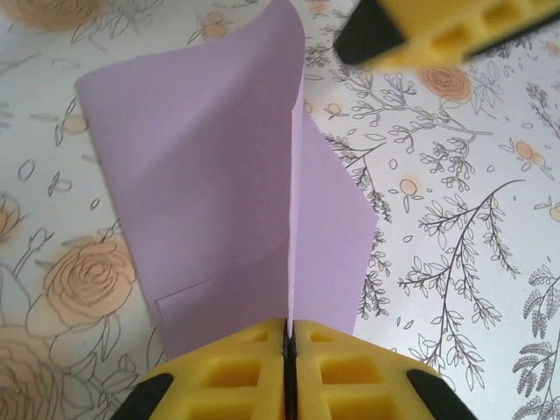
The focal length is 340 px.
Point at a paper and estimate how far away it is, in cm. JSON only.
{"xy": [224, 177], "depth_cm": 13.9}
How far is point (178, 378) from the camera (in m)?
0.063
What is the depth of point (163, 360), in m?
0.106
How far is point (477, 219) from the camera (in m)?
0.167
